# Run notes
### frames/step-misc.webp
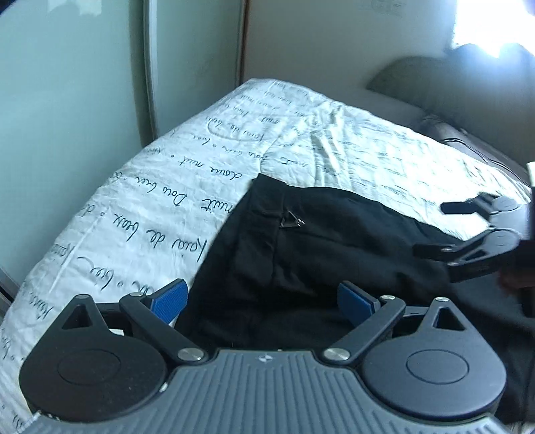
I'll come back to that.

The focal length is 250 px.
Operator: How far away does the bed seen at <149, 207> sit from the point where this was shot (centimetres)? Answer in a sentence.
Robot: The distance between the camera and the bed seen at <149, 207> comes out to 27.9 centimetres.
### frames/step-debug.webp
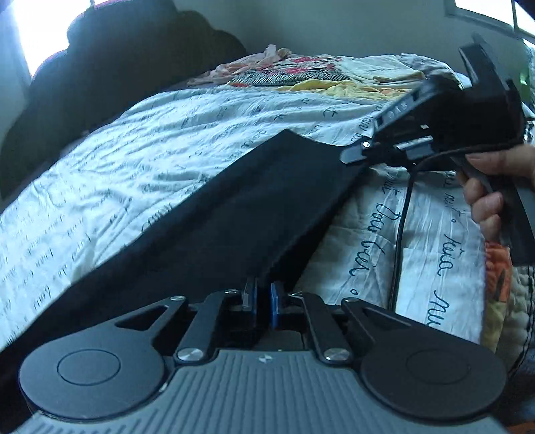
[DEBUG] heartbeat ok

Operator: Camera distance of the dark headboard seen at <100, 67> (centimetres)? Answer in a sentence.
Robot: The camera sees the dark headboard seen at <100, 67> at a depth of 98.4 centimetres.
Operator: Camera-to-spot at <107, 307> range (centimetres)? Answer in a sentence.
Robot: Relative to the camera, the spot at <107, 307> sits at a depth of 16.7 centimetres.
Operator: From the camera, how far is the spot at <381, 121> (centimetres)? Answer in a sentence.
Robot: As far as I can tell, the spot at <381, 121> is 19.3 centimetres from the camera.
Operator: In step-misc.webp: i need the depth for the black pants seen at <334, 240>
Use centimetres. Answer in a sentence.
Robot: From the lens, the black pants seen at <334, 240> are about 28.0 centimetres away.
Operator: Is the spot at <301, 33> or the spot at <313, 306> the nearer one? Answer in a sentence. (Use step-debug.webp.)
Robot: Of the spot at <301, 33> and the spot at <313, 306>, nearest the camera position is the spot at <313, 306>.
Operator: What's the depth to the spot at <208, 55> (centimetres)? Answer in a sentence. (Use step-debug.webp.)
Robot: In camera coordinates, the spot at <208, 55> has a depth of 154.9 centimetres.
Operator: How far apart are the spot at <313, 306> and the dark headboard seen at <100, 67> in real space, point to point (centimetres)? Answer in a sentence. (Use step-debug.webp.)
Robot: The spot at <313, 306> and the dark headboard seen at <100, 67> sit about 161.5 centimetres from each other.
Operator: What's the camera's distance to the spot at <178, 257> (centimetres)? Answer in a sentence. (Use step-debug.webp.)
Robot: The scene depth at the spot at <178, 257> is 20.0 centimetres.
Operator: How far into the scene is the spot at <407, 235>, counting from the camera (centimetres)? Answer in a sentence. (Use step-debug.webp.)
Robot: In camera coordinates, the spot at <407, 235> has a depth of 17.2 centimetres.
